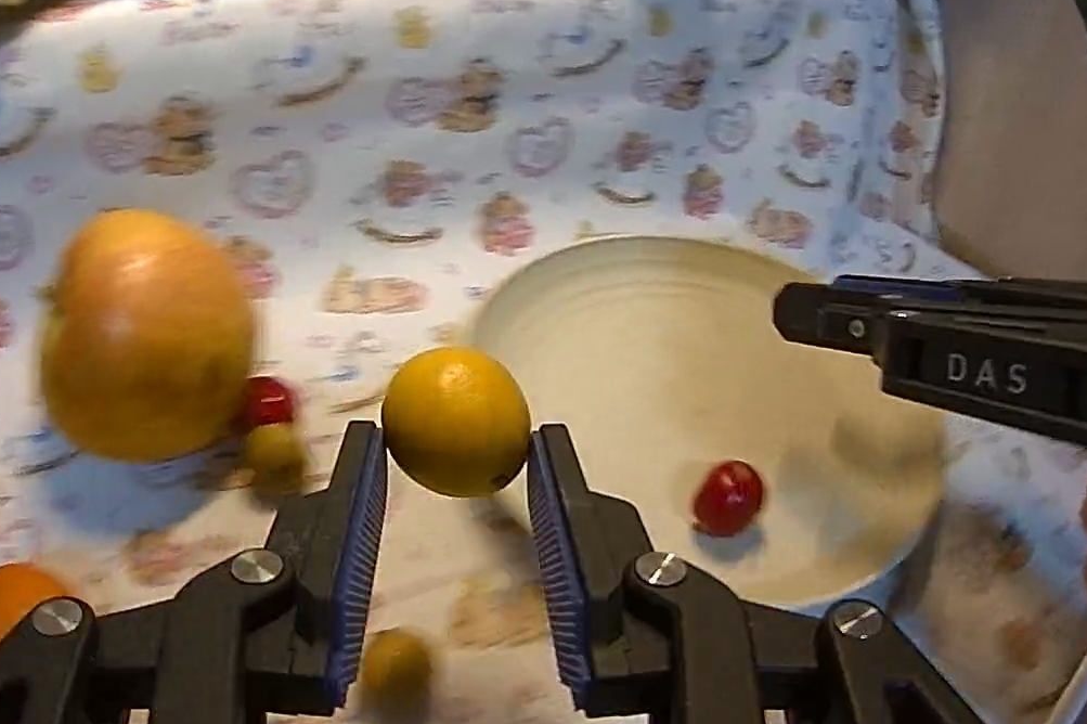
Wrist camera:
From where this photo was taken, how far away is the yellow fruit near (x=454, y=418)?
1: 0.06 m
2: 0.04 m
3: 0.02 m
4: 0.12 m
4
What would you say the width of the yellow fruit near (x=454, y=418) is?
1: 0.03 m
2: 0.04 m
1
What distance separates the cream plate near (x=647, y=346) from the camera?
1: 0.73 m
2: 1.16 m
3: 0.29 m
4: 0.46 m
3
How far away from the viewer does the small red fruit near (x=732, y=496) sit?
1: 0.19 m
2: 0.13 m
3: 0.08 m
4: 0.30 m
1
